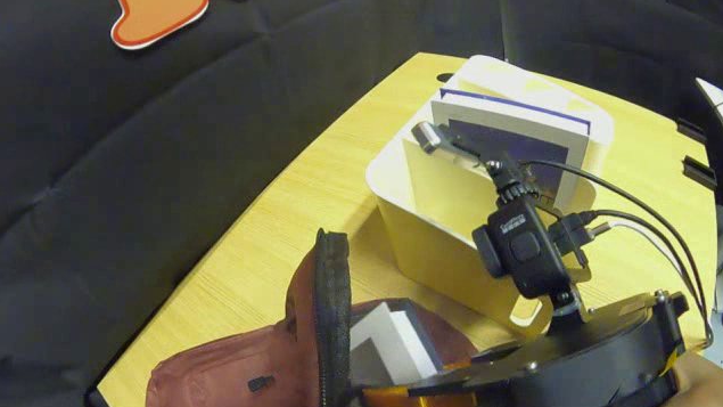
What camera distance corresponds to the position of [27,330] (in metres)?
0.280

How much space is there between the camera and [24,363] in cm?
27.9

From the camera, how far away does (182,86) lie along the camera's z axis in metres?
0.376

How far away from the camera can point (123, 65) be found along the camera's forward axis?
0.964 feet

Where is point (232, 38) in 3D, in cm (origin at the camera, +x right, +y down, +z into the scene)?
(-14.6, -24.7, 40.0)

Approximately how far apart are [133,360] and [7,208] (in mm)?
383

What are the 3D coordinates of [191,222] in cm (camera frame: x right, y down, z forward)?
(-25.4, 2.5, 50.9)

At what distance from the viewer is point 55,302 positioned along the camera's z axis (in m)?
0.314

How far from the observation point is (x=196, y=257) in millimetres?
554

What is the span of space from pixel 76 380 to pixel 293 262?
427 millimetres

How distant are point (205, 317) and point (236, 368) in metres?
0.223

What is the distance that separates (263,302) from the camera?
1.663ft

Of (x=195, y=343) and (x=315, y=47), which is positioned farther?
(x=315, y=47)

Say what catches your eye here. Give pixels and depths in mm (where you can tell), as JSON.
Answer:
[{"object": "grey-and-white book", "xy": [404, 358]}, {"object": "wooden table", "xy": [307, 198], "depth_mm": 638}]

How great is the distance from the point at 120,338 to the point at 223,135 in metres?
0.396

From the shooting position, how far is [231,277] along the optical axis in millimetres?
546

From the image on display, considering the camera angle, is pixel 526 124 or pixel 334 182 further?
pixel 334 182

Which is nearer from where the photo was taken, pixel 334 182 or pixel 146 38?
pixel 146 38
